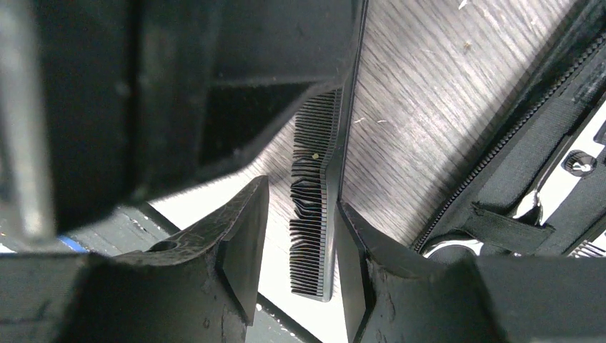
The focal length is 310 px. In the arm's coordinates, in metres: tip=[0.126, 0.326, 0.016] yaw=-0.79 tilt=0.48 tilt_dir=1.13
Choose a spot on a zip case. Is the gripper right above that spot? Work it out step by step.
Zip case: at (524, 207)
Going straight down, the gripper lands at: (299, 203)
Gap right in the picture ~ 0.096 m
Gap up in the picture ~ 0.012 m
Picture right, in the arm's axes = (cos(yaw), sin(yaw)) = (cos(-0.79), sin(-0.79)) = (0.704, -0.710)
Picture up, in the arm's axes = (-sin(yaw), cos(yaw)) = (0.710, 0.704)
Move = gap right * picture right + gap up * picture up = 0.096 * (0.704, -0.710) + 0.012 * (0.710, 0.704) = (0.076, -0.060) m
Target = tip + move = (0.126, 0.326) + (0.076, -0.060) = (0.202, 0.266) m
Distance to move = sqrt(0.076**2 + (-0.060)**2) = 0.097 m
Lined up (within 0.02 m)? 0.097 >= 0.02, so no
